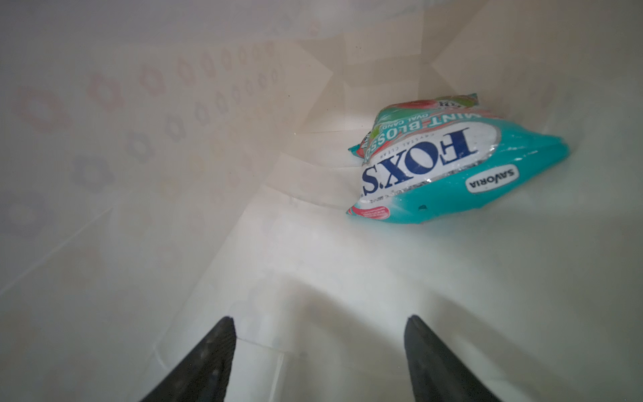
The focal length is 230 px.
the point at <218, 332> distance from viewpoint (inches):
3.2
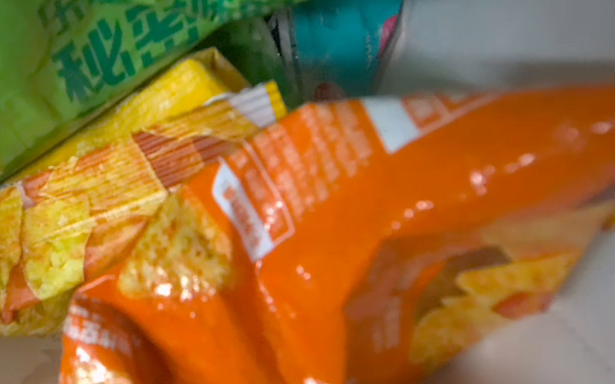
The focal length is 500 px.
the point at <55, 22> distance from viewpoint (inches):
3.4
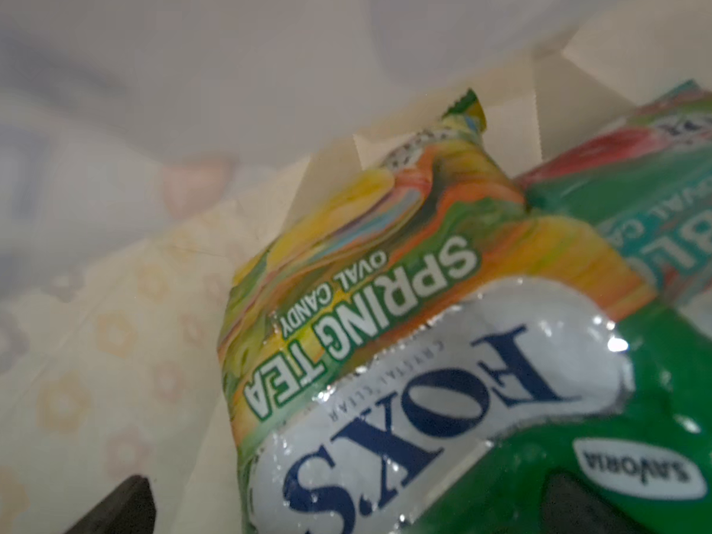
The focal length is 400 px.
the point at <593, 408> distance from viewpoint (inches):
3.4
